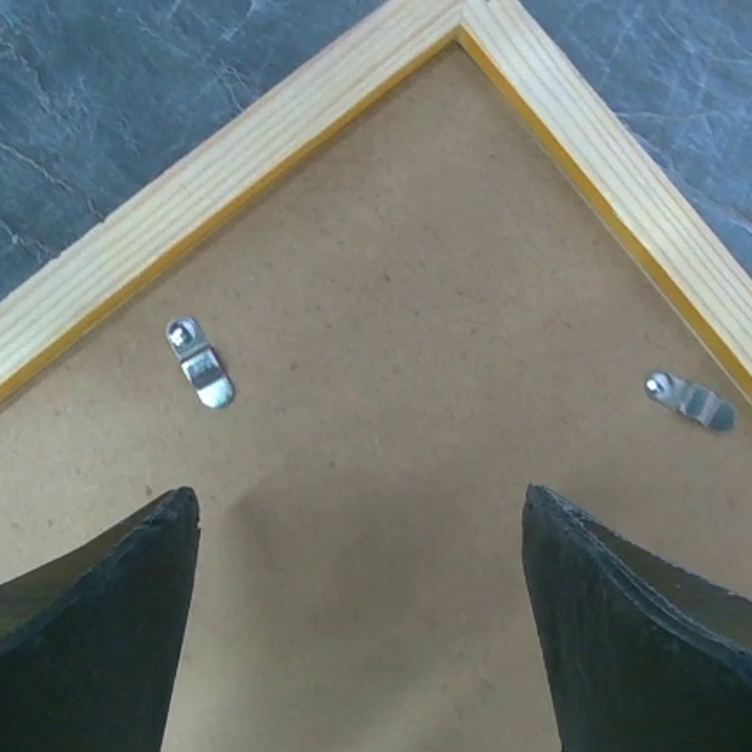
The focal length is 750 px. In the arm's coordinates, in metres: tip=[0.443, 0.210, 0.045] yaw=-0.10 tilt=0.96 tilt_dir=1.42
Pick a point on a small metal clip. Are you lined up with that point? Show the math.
Small metal clip: pixel (203, 367)
Where the gripper would land if it went straight down: (352, 499)
Offset right in the image ≈ -0.034 m
Offset up in the image ≈ 0.030 m
Image right, in the arm's axes = (cos(yaw), sin(yaw)) = (cos(-0.10), sin(-0.10)) = (0.995, -0.100)
Image up, in the arm's axes = (-sin(yaw), cos(yaw)) = (0.100, 0.995)
Move = offset right * image right + offset up * image up = -0.034 * (0.995, -0.100) + 0.030 * (0.100, 0.995) = (-0.031, 0.033) m
Target = tip + move = (0.443, 0.210) + (-0.031, 0.033) = (0.412, 0.243) m
Distance to move = sqrt((-0.031)^2 + 0.033^2) = 0.045 m
Lined up (within 0.02 m)? 0.045 >= 0.02, so no
